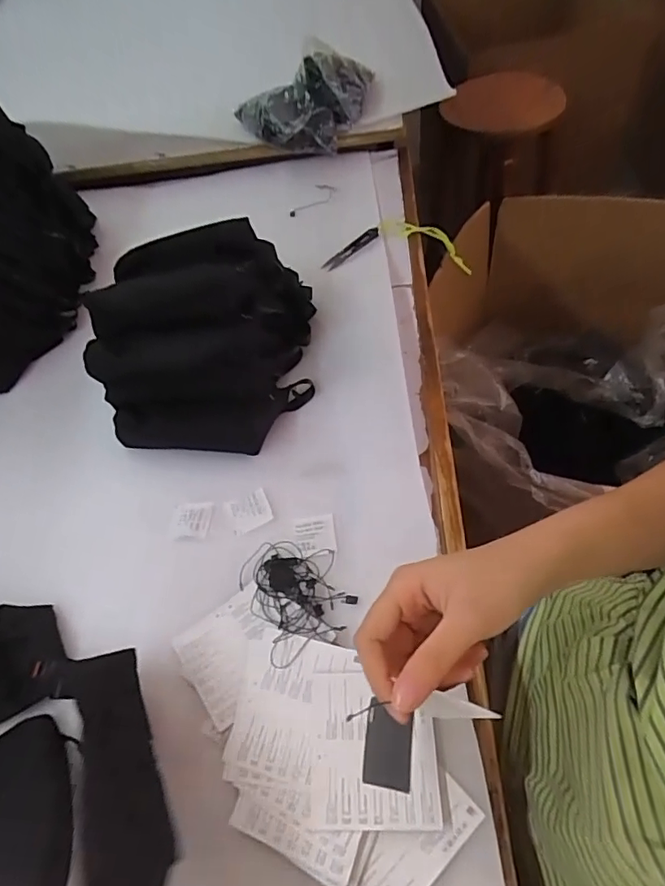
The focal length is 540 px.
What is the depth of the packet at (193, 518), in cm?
53.2
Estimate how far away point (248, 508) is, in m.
0.524
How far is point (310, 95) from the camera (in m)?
0.768
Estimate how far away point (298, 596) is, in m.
0.462
